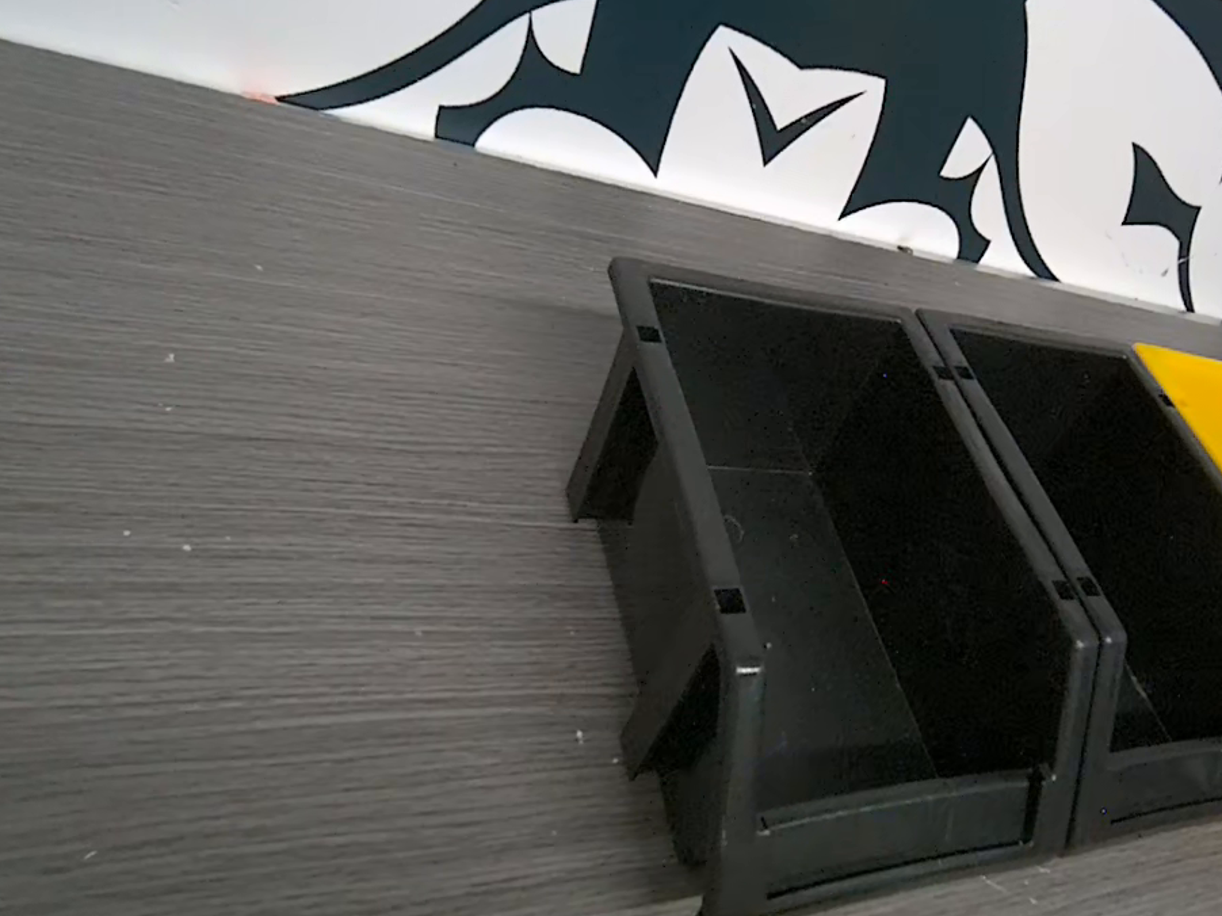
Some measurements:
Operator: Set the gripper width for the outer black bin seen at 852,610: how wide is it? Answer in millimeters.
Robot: 131
